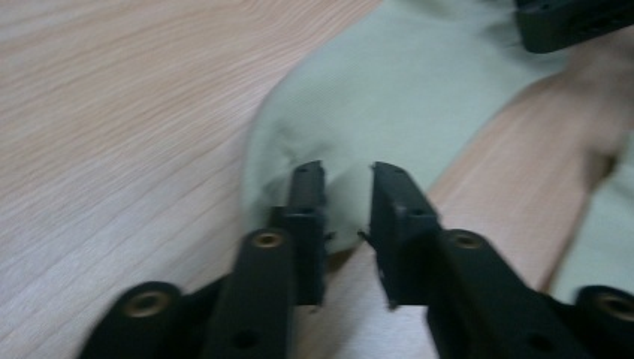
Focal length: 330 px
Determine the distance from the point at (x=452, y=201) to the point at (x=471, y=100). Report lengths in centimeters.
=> 5.3 cm.
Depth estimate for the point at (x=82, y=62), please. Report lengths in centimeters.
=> 12.4 cm.
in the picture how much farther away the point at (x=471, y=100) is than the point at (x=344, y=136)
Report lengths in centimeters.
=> 2.1 cm.
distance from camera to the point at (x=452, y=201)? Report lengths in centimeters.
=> 13.0 cm.
